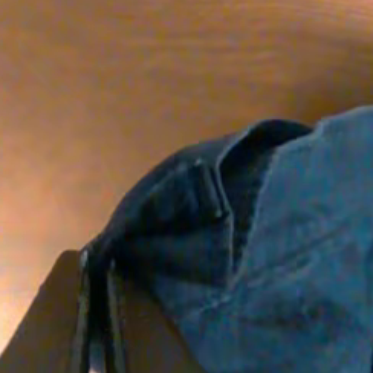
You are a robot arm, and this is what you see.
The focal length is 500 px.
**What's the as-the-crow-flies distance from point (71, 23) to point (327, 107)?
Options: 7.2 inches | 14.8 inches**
7.2 inches

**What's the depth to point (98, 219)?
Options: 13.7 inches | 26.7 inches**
13.7 inches

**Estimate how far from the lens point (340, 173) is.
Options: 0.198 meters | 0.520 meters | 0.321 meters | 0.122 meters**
0.321 meters

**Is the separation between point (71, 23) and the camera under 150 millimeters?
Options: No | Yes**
No

